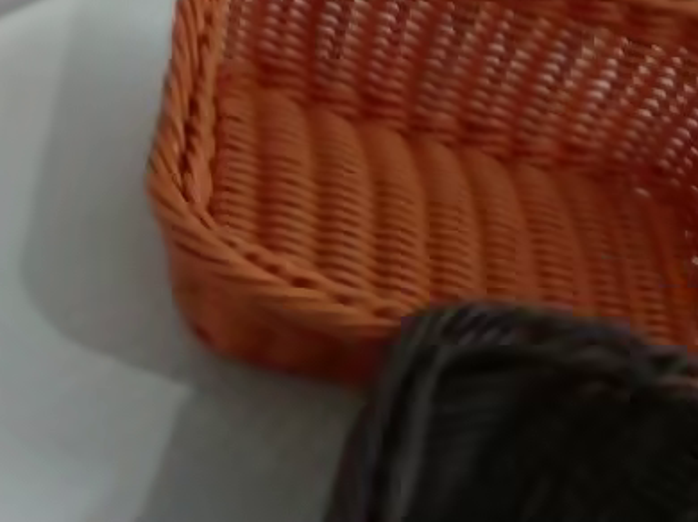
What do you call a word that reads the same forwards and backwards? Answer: A palindrome
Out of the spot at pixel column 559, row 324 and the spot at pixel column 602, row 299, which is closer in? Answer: the spot at pixel column 559, row 324
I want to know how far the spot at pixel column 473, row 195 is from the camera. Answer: around 19.1 inches
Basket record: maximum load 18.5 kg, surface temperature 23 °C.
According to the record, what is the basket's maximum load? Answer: 18.5 kg
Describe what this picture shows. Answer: An orange woven basket sits empty on a pale surface, with a blurry dark object in front of it at the lower right.
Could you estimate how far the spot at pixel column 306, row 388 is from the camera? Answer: around 15.5 inches
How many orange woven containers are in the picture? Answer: There is one orange woven container.
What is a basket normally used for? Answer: Holding or carrying things
